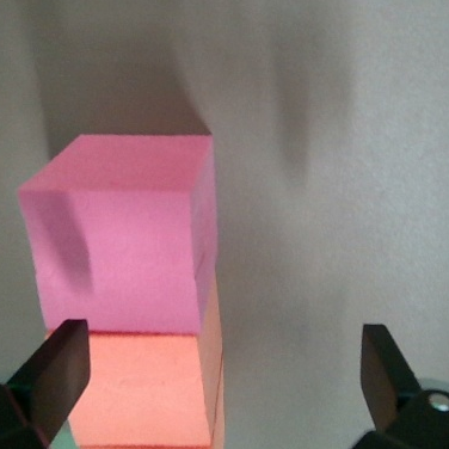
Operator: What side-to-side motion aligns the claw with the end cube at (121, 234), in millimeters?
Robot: left: 35
